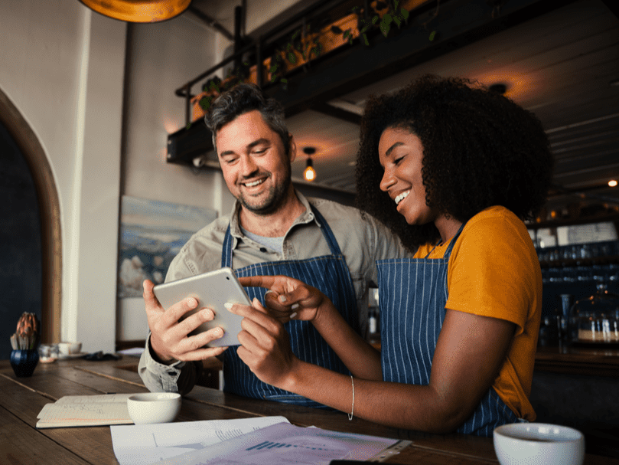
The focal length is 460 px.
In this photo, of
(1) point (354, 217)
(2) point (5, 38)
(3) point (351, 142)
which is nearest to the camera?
(1) point (354, 217)

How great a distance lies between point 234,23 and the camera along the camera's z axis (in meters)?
5.12

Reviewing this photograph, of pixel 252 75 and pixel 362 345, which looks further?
pixel 252 75

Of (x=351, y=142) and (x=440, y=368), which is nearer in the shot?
(x=440, y=368)

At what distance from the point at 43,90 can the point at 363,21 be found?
2.83 m

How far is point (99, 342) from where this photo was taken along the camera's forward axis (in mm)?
3944

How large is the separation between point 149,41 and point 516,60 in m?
3.60

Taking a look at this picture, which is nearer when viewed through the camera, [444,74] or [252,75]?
[444,74]

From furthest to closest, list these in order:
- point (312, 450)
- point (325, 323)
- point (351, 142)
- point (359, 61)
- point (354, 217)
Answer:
point (351, 142)
point (359, 61)
point (354, 217)
point (325, 323)
point (312, 450)

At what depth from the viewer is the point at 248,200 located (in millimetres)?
1670

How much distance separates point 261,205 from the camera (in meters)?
1.67

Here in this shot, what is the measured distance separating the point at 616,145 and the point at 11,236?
6160mm

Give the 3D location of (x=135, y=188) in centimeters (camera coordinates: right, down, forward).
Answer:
(-172, -43, 451)

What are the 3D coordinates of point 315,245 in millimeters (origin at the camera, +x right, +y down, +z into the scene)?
(21, 48, 1723)

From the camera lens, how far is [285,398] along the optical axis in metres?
1.35

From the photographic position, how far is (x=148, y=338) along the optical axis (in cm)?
125

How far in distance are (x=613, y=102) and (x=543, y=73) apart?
1.11 metres

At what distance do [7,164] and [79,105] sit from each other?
84 cm

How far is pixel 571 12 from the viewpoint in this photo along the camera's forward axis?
273 centimetres

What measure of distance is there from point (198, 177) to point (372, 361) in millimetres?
4134

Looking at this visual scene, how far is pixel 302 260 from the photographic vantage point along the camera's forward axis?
5.14ft

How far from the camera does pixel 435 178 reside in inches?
47.6

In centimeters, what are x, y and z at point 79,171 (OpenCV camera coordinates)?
(-204, -54, 399)
